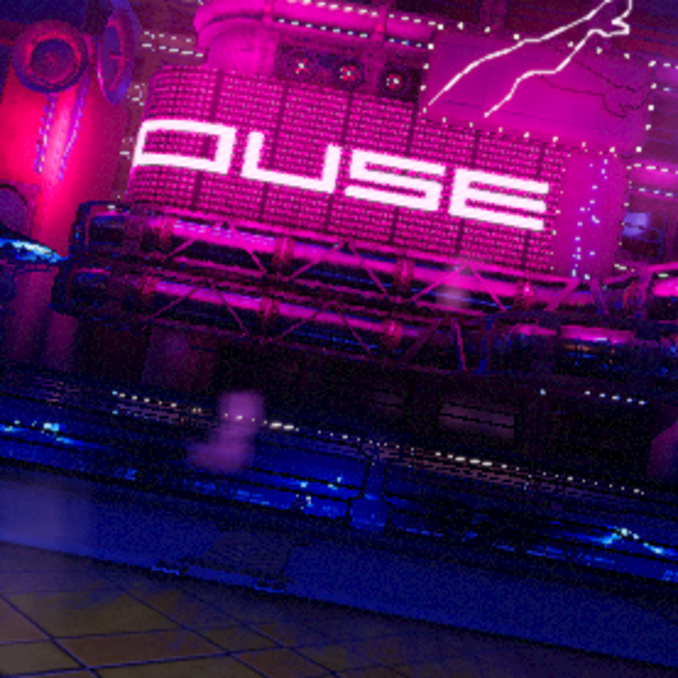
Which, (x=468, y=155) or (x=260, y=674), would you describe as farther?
(x=468, y=155)

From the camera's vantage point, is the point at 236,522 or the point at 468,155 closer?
the point at 236,522

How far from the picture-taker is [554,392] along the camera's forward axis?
110 ft

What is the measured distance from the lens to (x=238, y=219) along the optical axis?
3372cm

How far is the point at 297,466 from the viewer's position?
21.7 m

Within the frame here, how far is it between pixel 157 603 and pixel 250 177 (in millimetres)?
29903

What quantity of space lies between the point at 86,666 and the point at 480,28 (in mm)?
34442

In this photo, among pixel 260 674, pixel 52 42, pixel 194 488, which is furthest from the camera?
pixel 52 42

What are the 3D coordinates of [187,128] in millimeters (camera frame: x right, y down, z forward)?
(-6531, -9125, 34261)

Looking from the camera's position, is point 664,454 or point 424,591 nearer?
point 424,591

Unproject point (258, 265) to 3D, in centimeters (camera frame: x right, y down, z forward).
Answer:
(-323, -297, 3186)

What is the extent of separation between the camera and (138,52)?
6668 cm

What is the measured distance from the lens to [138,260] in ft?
112

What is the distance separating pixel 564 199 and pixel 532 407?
908cm

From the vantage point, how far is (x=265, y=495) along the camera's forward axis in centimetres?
2223

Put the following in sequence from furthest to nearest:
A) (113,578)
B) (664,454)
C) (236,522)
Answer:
(664,454)
(236,522)
(113,578)

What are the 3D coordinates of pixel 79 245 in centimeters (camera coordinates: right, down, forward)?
(-1109, -399, 3402)

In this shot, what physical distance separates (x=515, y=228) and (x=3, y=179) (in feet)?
91.8

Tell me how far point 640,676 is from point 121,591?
150 inches

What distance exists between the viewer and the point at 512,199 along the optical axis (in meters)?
33.4

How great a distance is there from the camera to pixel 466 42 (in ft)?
112

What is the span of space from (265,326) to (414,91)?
13442 mm

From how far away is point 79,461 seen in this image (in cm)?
2293
